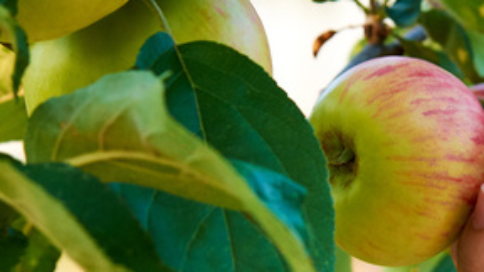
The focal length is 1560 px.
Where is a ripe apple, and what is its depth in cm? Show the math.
Location: (140, 26)
Endpoints: (24, 74), (251, 4)
Span in pixels = √((251 − 24)² + (74 − 4)²) = 238 px
Actual span ≈ 7.4 cm
Depth = focal length × actual span / span in pixels = 1560 × 7.4 / 238 = 48.5 cm
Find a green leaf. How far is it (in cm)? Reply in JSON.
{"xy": [231, 239], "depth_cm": 43.7}
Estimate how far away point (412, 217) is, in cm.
53.3
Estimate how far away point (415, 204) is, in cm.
53.1
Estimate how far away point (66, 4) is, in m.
0.448
